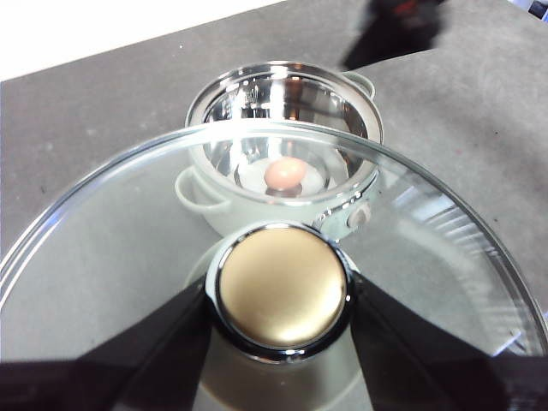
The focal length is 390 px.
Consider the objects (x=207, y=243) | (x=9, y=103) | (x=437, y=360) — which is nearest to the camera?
(x=437, y=360)

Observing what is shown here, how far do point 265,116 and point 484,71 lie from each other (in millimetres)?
478

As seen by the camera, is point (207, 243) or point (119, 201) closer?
point (207, 243)

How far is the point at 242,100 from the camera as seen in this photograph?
0.527 m

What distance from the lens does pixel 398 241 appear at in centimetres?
52.7

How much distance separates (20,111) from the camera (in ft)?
2.129

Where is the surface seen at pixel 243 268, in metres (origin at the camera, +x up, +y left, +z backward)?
(-0.017, 0.010, -0.108)

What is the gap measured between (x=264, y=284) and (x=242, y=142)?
131 millimetres

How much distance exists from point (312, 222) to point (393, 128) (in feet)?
1.152

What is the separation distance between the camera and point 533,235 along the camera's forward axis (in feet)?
1.797

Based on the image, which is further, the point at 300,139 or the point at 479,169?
the point at 479,169

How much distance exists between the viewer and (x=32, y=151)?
60.2 centimetres

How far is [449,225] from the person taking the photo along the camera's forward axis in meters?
0.189

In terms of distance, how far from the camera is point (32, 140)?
61.3cm

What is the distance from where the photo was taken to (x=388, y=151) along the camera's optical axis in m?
0.193

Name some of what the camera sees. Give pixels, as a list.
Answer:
- shallow domed glass lid (112, 232)
- pot (282, 150)
- egg (284, 174)

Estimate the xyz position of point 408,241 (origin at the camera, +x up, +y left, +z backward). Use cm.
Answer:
(-4.8, -17.3, -52.8)

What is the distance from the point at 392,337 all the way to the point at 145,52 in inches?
31.28
